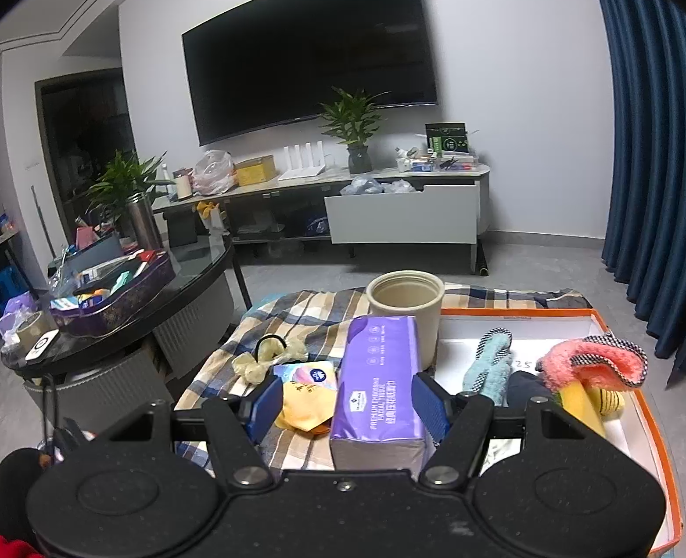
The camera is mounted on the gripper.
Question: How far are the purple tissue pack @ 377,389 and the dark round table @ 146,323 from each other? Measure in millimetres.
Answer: It comes to 487mm.

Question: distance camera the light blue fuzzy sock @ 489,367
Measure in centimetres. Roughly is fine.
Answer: It's about 31cm away.

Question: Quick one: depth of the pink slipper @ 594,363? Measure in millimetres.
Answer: Close to 204mm.

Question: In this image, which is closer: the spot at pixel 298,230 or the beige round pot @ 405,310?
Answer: Going with the beige round pot @ 405,310.

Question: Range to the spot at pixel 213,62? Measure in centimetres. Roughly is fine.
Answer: About 151cm.

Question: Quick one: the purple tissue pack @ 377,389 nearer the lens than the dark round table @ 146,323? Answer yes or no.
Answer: yes

